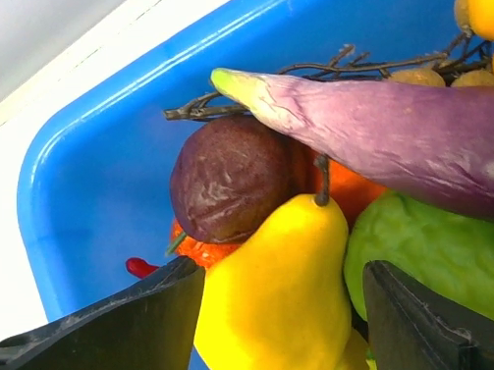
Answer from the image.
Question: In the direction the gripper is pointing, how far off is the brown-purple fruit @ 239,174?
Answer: 3.7 cm

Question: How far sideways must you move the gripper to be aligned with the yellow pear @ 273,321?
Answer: 0.3 cm to the left

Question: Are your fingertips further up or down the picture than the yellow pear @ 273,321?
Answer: up

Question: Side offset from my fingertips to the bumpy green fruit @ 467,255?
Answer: 6.1 cm to the right

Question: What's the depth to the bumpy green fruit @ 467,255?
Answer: 13.8 cm

